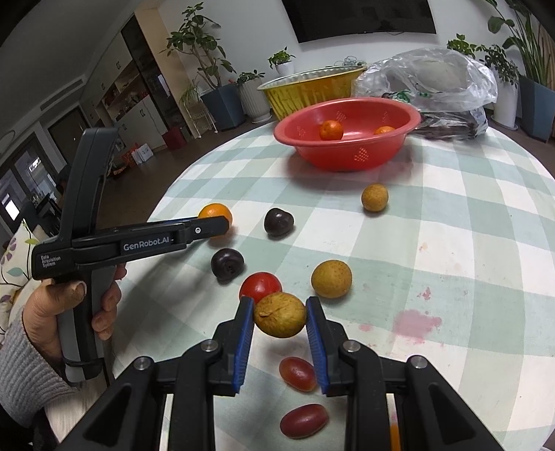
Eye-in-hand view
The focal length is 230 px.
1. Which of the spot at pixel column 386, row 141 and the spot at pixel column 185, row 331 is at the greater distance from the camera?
spot at pixel column 386, row 141
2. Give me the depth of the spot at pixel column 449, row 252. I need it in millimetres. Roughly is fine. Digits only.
146
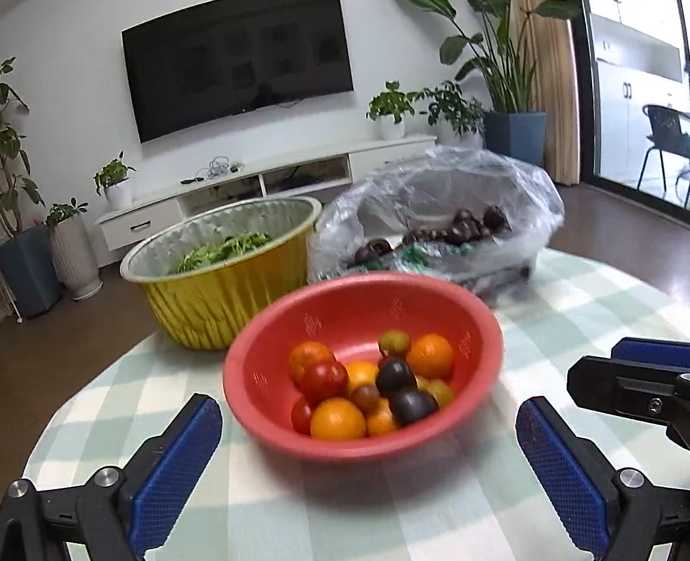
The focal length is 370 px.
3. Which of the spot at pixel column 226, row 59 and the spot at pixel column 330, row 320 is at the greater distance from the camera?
spot at pixel column 226, row 59
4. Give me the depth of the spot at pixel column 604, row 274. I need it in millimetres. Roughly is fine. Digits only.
372
